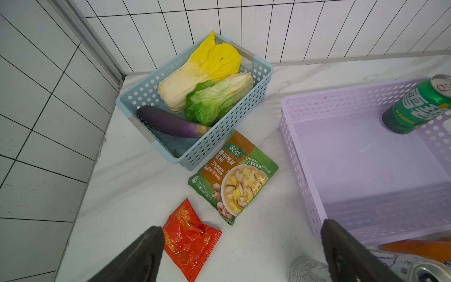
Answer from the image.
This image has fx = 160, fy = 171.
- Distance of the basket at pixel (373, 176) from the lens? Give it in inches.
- 12.8 inches
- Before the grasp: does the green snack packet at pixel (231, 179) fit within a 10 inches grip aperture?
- yep
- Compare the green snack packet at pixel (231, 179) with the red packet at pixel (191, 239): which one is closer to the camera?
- the red packet
